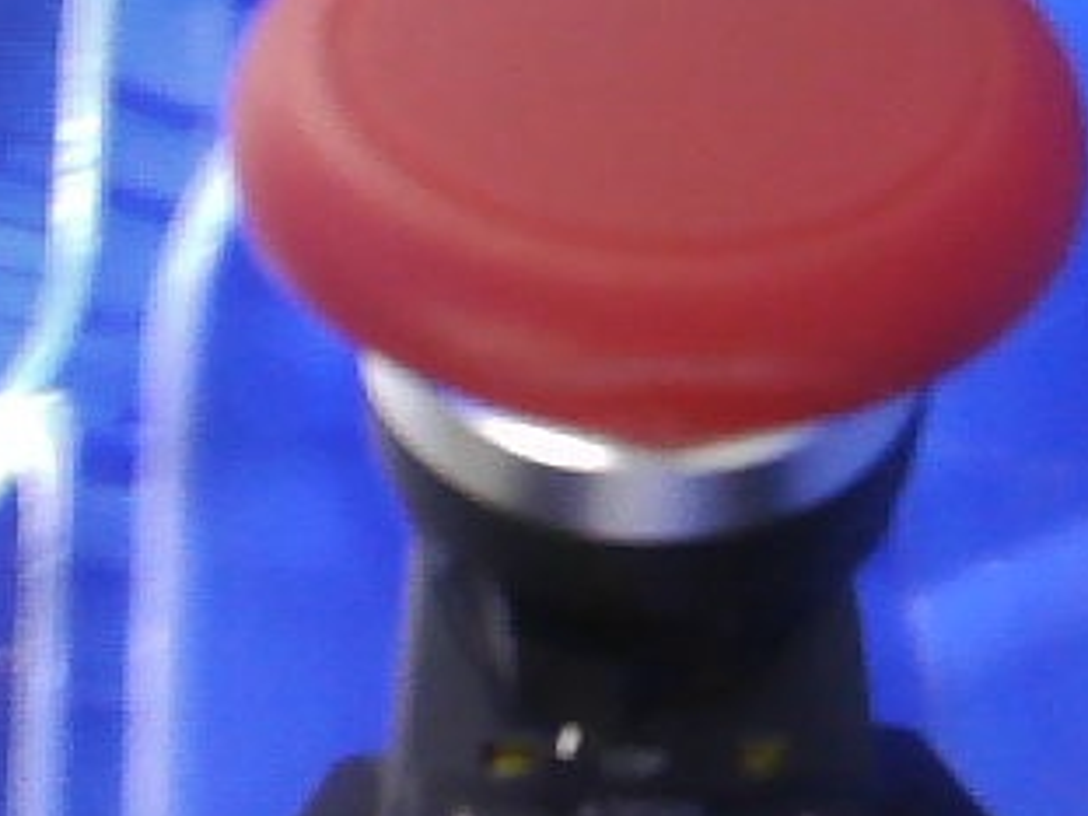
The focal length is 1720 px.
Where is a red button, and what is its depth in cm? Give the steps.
Pixel: (669, 145)
Edge pixels: (254, 222), (1064, 60)
Size in pixels = √((1064 − 254)² + (222 − 60)²) = 826 px
Real size ≈ 3.5 cm
Depth = focal length × real size / size in pixels = 1720 × 3.5 / 826 = 7.3 cm
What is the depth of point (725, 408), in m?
0.069
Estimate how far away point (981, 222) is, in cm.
7.0
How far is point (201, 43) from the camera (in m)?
0.398
